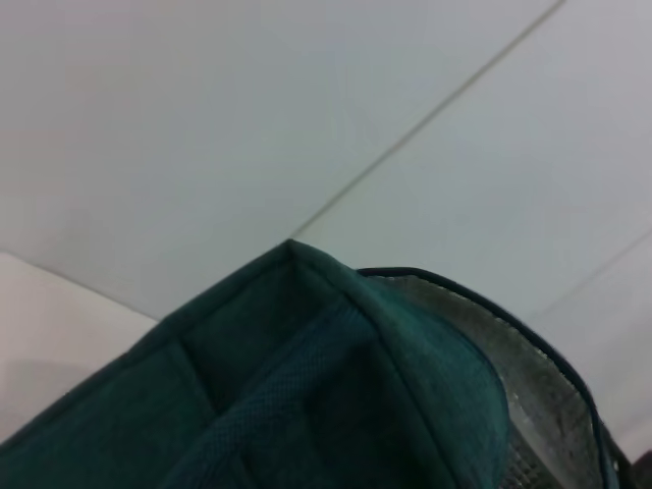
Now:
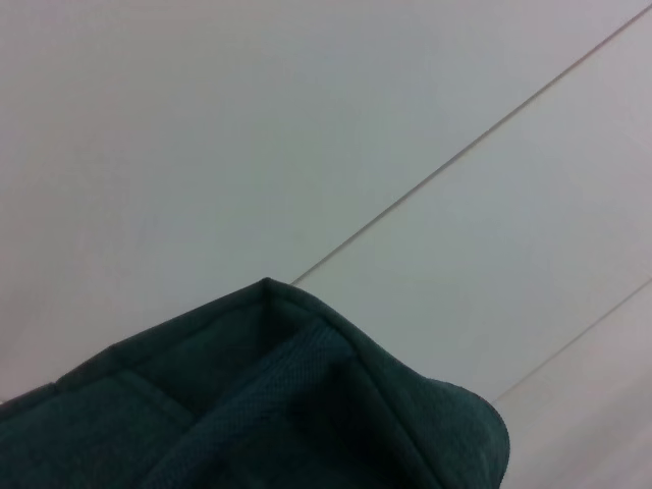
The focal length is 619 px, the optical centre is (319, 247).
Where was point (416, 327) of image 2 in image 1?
[491, 213]
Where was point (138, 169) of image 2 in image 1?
[205, 53]
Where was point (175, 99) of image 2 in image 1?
out of view
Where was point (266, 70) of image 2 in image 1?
out of view
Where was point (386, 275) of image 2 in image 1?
[461, 159]
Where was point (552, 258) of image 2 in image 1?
[639, 134]
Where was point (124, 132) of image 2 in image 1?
[189, 13]
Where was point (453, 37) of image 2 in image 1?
out of view
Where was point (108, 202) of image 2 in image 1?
[179, 90]
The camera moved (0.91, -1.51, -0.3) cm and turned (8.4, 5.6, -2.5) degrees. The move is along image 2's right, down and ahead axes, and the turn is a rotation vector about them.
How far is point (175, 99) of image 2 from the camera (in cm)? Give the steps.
Same point in image 1: out of view, so can't triangulate
Depth by eye ≈ 33.3 cm
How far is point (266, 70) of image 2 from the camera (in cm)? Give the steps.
Same point in image 1: out of view, so can't triangulate
Depth by eye ≈ 34.6 cm
